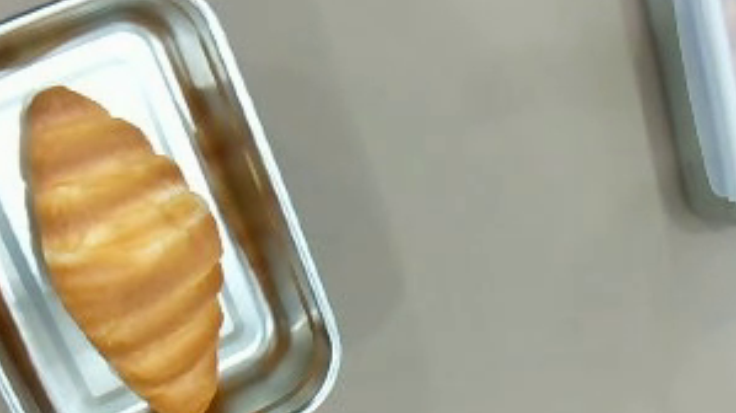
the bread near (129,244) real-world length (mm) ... 129
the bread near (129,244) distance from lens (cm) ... 32.8
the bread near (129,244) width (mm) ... 66
